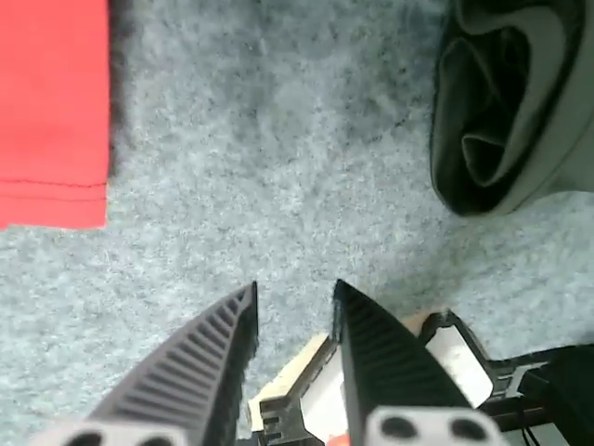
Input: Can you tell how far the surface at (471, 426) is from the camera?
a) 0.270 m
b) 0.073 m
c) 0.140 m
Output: b
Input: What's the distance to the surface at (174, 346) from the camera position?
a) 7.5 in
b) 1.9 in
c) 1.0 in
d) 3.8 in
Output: d
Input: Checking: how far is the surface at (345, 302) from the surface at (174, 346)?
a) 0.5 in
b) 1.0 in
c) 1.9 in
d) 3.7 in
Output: c
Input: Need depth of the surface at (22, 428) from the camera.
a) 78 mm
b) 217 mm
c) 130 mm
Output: b
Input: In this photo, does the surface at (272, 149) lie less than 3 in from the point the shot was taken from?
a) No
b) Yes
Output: a
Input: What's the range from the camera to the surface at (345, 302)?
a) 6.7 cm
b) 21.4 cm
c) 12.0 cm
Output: c
